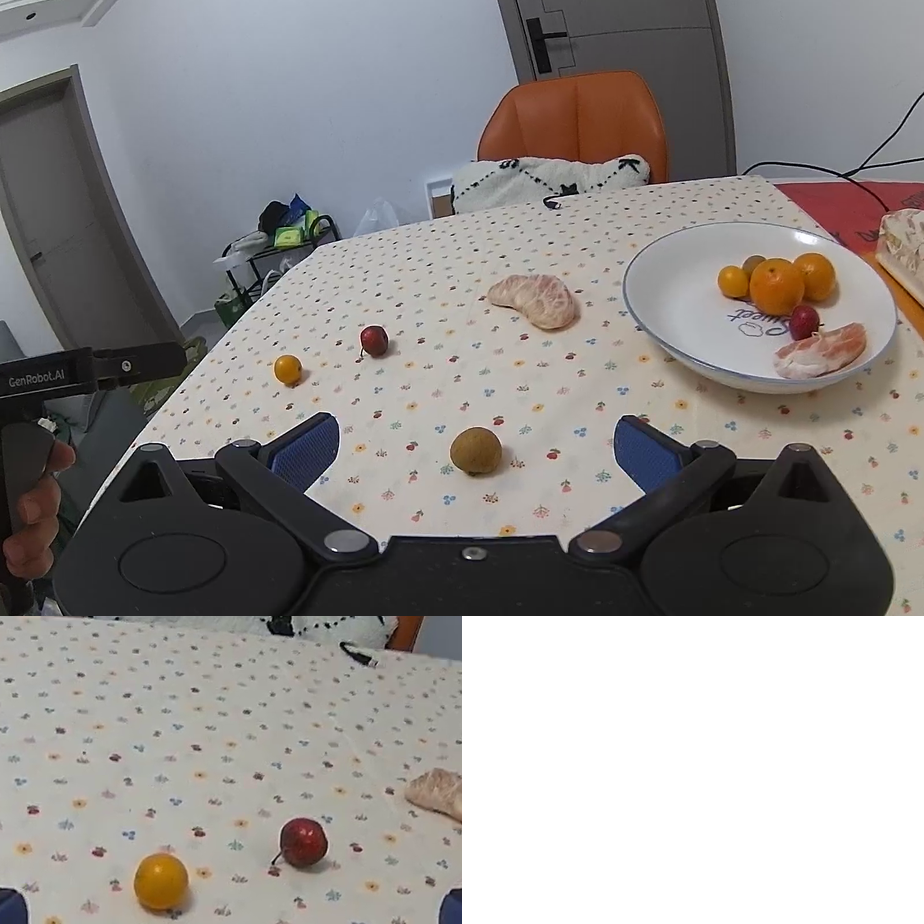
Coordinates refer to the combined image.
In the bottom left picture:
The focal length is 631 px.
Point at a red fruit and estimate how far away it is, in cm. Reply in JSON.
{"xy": [304, 842], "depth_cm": 31.9}
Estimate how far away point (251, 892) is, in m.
0.31
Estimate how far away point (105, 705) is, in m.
0.44
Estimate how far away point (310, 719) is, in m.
0.48
